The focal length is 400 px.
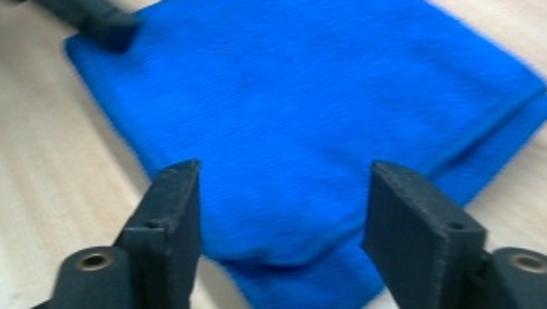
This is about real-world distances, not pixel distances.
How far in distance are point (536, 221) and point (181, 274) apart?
0.135 m

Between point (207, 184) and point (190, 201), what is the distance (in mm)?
72

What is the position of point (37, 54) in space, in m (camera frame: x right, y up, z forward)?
(-0.131, 0.056, 0.215)

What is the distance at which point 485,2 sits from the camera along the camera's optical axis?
0.216 metres

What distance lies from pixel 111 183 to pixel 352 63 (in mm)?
115

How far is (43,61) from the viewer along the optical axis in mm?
212

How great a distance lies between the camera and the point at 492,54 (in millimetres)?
159

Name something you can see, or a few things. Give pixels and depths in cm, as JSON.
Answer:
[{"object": "cloth", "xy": [321, 83], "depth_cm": 17.2}]

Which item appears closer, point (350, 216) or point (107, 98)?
point (350, 216)

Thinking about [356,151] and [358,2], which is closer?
[356,151]

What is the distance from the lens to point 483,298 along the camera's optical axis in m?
0.066

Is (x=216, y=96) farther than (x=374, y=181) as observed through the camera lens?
Yes

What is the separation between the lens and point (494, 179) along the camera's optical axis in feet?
0.520

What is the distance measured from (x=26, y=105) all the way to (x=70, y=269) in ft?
0.549

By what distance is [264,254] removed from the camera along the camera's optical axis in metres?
0.134

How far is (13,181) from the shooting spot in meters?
0.170

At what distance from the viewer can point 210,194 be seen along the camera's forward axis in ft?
0.492

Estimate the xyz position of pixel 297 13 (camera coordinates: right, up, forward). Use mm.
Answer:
(11, 66, 191)
